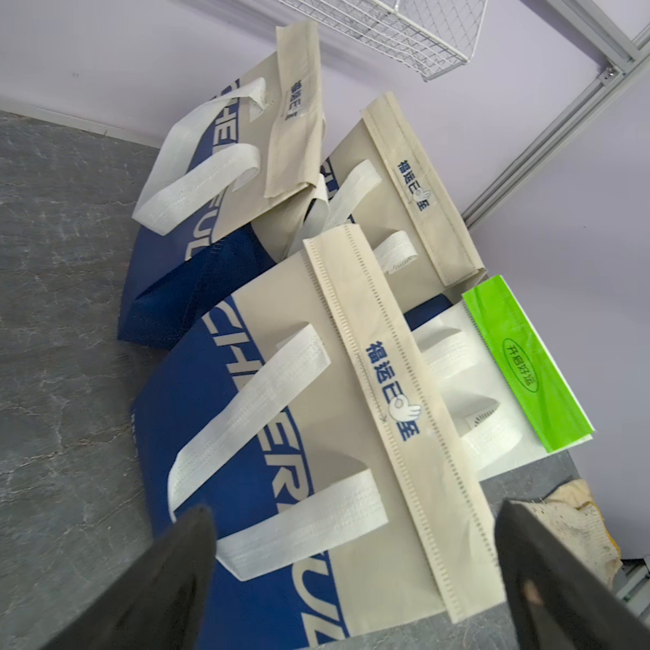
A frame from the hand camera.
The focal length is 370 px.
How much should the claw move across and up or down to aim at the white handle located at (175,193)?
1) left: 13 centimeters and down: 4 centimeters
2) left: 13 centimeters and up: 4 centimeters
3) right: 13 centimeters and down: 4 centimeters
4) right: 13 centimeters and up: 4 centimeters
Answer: 2)
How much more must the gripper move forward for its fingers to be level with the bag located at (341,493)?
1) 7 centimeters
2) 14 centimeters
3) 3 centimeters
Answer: 1)
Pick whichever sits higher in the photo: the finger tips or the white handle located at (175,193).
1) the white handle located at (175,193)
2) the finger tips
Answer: 1)
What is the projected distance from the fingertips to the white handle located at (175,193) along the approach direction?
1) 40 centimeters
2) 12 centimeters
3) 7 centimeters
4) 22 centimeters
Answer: 4)
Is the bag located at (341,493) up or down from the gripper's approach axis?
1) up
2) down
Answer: 2)
